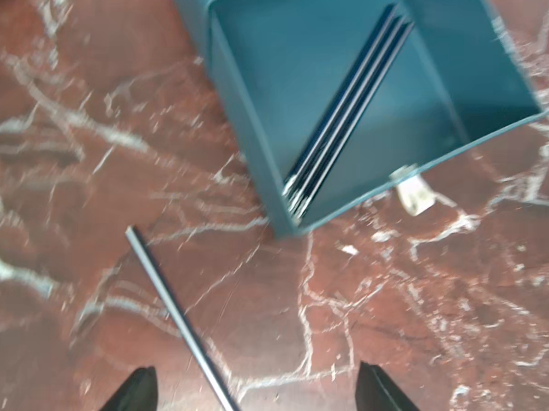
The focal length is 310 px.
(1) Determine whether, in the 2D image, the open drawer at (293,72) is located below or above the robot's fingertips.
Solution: The open drawer at (293,72) appears above the robot's fingertips in the 2D image.
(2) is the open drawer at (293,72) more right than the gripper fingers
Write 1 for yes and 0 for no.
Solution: 1
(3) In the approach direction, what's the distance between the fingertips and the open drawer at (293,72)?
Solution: Roughly 198 millimeters.
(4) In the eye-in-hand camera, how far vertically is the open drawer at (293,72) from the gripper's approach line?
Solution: A correction of 64 millimeters up.
